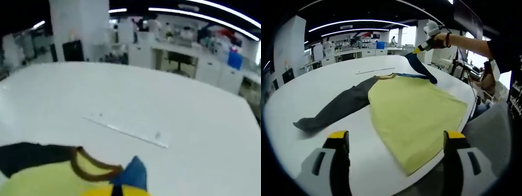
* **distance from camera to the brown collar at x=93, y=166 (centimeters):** 27.0
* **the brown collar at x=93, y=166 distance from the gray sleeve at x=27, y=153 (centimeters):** 21.7
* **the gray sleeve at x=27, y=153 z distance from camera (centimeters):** 27.7
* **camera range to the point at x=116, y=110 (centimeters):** 47.7
